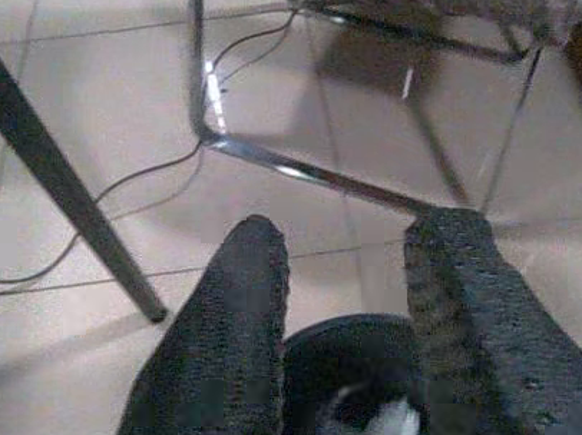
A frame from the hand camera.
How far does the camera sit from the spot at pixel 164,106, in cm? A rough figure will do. 97 cm or so.
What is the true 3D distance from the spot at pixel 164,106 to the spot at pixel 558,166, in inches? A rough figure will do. About 25 in apart.
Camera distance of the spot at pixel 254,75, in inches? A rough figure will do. The camera is 39 in from the spot at pixel 254,75.
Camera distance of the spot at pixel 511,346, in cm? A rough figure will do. The depth is 7 cm.
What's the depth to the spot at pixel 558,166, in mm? Close to 880 mm.
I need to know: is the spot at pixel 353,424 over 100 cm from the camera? No
